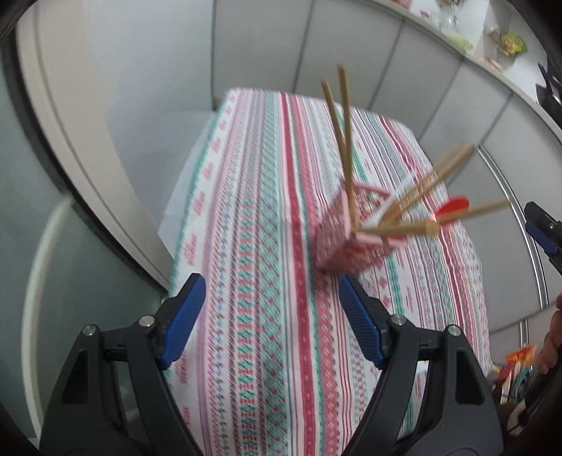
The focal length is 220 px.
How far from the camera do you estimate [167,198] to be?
0.630 metres

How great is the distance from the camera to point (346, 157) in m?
0.191

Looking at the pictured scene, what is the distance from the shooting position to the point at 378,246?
0.644ft

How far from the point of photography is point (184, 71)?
1.657 ft

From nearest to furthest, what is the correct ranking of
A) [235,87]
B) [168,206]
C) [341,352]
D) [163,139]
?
[341,352] → [163,139] → [168,206] → [235,87]

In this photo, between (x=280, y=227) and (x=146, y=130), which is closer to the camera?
(x=280, y=227)

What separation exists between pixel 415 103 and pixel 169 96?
108.0cm

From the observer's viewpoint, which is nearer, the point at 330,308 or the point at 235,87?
the point at 330,308

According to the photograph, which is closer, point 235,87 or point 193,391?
point 193,391

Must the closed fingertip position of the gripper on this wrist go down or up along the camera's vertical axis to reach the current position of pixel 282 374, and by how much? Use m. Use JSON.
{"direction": "down", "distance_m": 0.124}

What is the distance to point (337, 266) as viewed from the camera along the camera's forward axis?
0.825ft

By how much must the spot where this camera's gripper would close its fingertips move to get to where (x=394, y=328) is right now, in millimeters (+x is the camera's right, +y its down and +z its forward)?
(48, 6, -63)

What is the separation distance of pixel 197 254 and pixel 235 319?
0.298ft

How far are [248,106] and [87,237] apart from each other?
455mm

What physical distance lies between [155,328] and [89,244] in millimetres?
179

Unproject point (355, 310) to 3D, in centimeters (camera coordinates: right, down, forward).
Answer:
(4.0, 4.1, 9.2)

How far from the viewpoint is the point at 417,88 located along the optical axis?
71.2 cm

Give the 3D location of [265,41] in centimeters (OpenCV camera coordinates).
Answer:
(-3.1, -78.6, 67.7)

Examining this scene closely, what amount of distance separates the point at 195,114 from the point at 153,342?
840 millimetres

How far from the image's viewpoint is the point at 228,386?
17.4 cm

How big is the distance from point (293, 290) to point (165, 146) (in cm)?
53.8

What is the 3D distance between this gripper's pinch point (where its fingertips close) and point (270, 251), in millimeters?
140

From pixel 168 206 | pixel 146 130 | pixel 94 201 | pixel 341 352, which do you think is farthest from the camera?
pixel 168 206

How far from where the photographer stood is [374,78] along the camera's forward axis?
0.742m

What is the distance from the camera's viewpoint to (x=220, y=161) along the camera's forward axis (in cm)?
35.0

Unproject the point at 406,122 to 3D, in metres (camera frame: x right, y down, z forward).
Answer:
(0.708, -0.541, 0.891)

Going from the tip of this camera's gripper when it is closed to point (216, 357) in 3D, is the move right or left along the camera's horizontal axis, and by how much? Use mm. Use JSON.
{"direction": "left", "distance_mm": 58}
